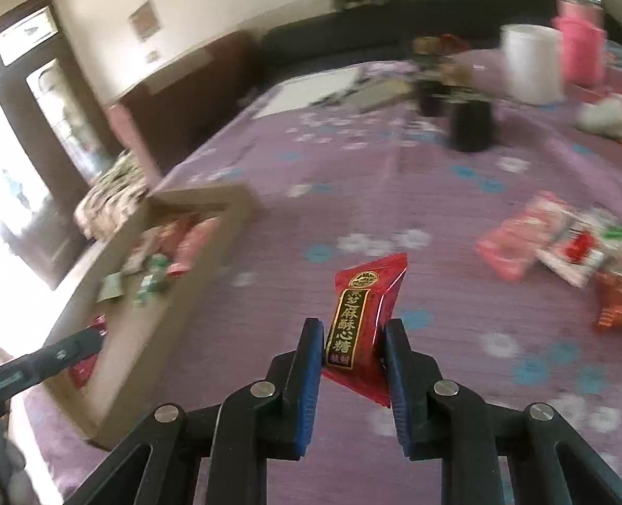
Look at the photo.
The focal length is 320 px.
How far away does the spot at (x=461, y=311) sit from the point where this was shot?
0.192m

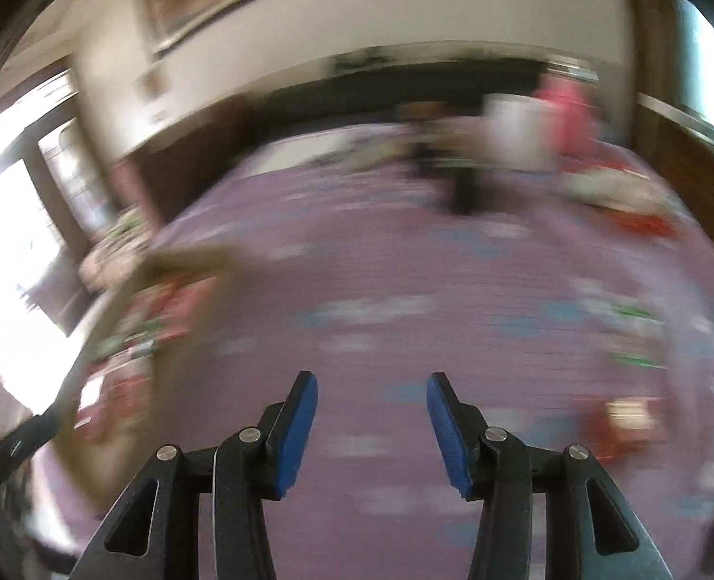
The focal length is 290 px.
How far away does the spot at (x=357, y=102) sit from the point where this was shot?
1.260m

